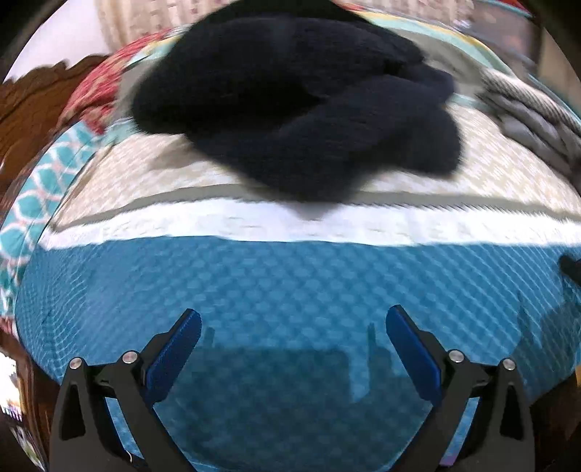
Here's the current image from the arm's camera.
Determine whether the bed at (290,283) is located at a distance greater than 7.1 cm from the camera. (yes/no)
yes
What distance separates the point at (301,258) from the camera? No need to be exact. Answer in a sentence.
In this image, the depth of the point at (301,258) is roughly 17 cm.
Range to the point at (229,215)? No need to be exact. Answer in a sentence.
The depth of the point at (229,215) is 20 cm.
